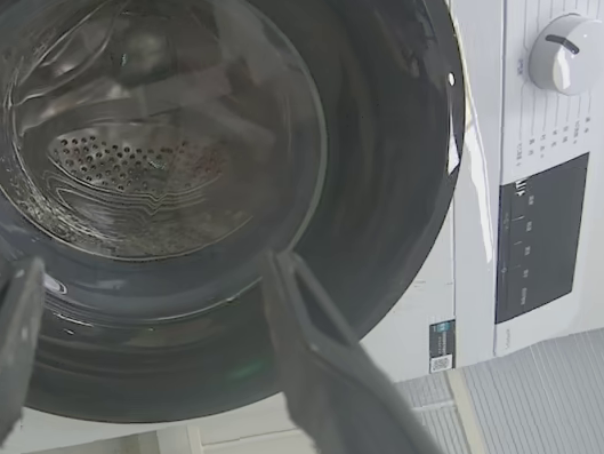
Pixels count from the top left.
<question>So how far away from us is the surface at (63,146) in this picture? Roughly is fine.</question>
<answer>about 47cm</answer>
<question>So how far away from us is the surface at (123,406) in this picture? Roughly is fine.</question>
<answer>about 51cm</answer>
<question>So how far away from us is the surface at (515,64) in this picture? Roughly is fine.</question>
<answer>about 48cm</answer>
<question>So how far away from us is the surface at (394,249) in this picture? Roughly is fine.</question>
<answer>about 48cm</answer>
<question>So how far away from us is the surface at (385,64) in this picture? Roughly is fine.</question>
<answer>about 42cm</answer>
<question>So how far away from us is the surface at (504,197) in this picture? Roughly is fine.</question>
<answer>about 54cm</answer>
